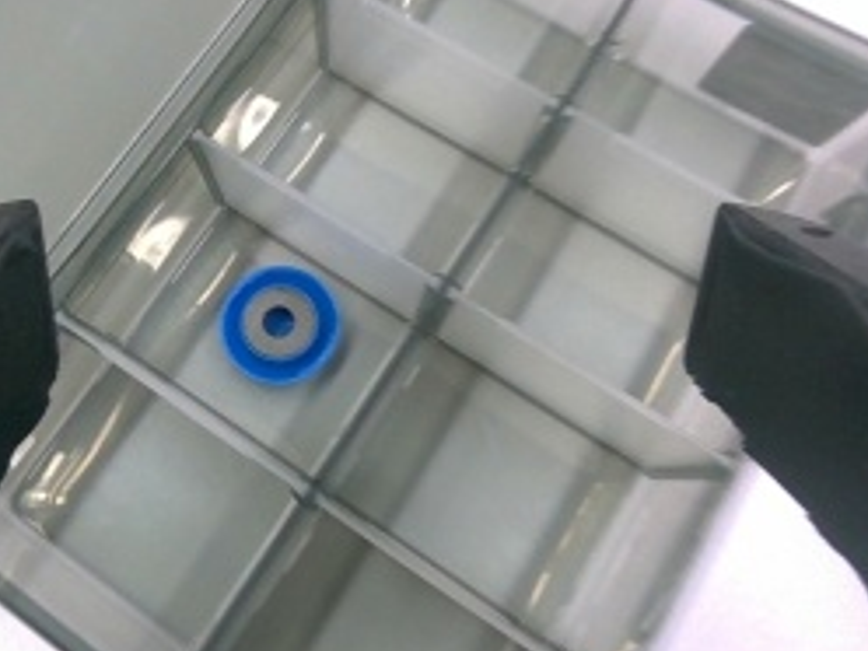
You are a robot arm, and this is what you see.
the blue disc at (x=278, y=316)_width (mm):
29
range to the blue disc at (x=278, y=316) (mm):
193
